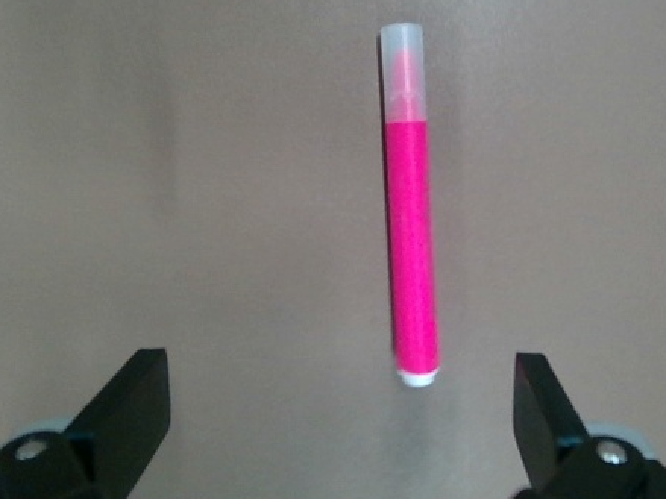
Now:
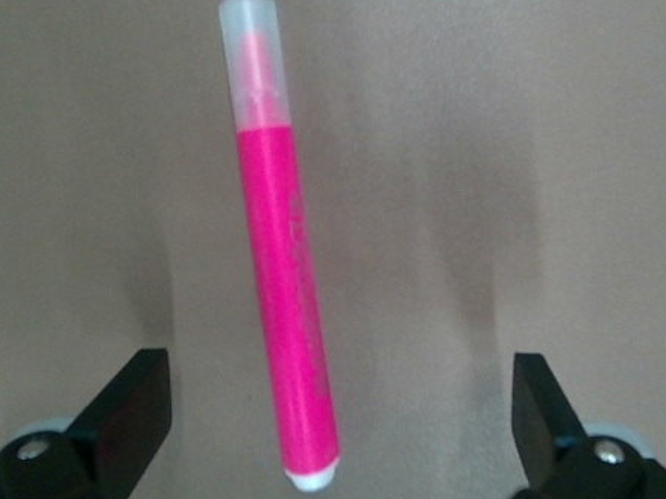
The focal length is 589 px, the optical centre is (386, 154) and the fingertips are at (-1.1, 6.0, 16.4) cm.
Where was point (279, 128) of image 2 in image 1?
[420, 122]
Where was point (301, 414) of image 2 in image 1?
[418, 332]
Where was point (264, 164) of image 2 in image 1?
[408, 149]
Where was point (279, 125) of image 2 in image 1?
[420, 120]
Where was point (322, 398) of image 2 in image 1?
[432, 323]
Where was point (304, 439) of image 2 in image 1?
[419, 349]
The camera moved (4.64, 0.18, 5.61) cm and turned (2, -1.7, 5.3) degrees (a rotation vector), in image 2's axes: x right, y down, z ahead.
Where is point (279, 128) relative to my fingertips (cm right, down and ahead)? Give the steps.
Same point in image 1: (420, 122)
Lens distortion: small
Without the rotation = (420, 122) rotated by (-2, 1.7, -5.3) degrees = (435, 139)
Disparity in x = 435 - 279 = 156 px
Pixels from centre = 435 - 386 = 49 px
Depth = (focal length * move right - pixels from centre * move ahead) / disparity = (589 * 4.64 - 49 * 5.61) / 156 = (2732.96 - 274.89) / 156 = 2458.07 / 156 = 15.8 cm
Right of the camera = (x - centre x) * depth / focal length = (279 - 386) * 15.8 / 589 = -2.9 cm
Down from the camera = (y - centre y) * depth / focal length = (128 - 154) * 15.8 / 589 = -0.7 cm
From the fingertips = (right, down, depth) - fingertips = (-2.9, -0.7, 15.8) - (-1.1, 6.0, 16.4) = (-1.8, -6.7, -0.6) cm
Between the fingers? no
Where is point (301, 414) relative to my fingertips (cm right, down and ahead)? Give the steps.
Same point in image 1: (418, 332)
Lens distortion: small
Without the rotation = (418, 332) rotated by (-2, 1.7, -5.3) degrees = (454, 351)
Disparity in x = 454 - 301 = 153 px
Pixels from centre = 454 - 386 = 68 px
Depth = (focal length * move right - pixels from centre * move ahead) / disparity = (589 * 4.64 - 68 * 5.61) / 153 = (2732.96 - 381.48) / 153 = 2351.48 / 153 = 15.4 cm
Right of the camera = (x - centre x) * depth / focal length = (301 - 386) * 15.4 / 589 = -2.2 cm
Down from the camera = (y - centre y) * depth / focal length = (414 - 154) * 15.4 / 589 = 6.8 cm
From the fingertips = (right, down, depth) - fingertips = (-2.2, 6.8, 15.4) - (-1.1, 6.0, 16.4) = (-1.1, 0.8, -1.0) cm
Between the fingers? yes
